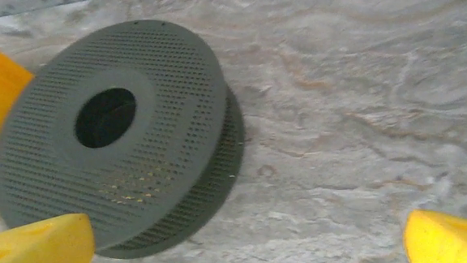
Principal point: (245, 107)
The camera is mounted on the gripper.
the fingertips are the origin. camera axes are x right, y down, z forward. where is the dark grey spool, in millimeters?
-91, -15, 142
